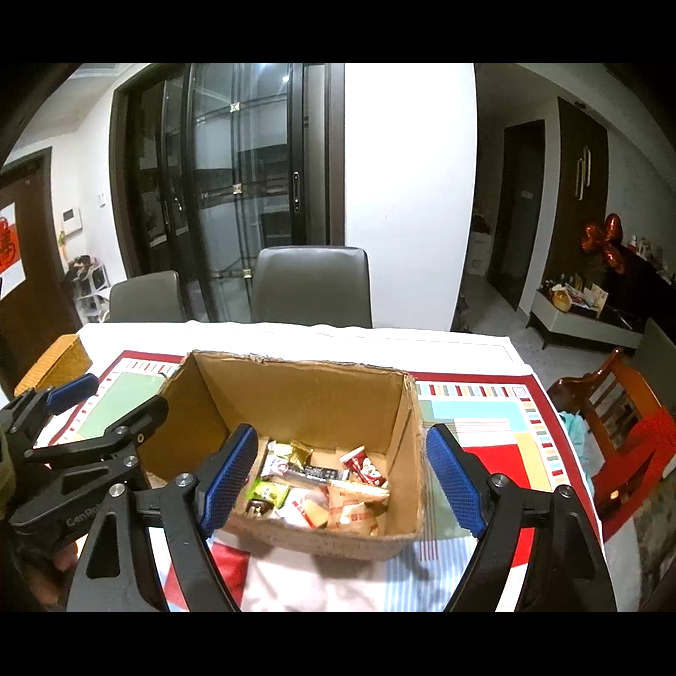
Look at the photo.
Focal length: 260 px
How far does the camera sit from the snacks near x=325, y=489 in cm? 25.2
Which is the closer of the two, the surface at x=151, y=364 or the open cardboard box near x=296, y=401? open cardboard box near x=296, y=401
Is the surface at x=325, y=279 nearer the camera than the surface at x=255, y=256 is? yes
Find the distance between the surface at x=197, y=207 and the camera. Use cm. 117.5
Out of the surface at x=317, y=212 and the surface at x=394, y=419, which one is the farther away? surface at x=317, y=212
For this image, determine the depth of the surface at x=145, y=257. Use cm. 145.1
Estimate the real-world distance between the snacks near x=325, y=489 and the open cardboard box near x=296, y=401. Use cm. 10.1
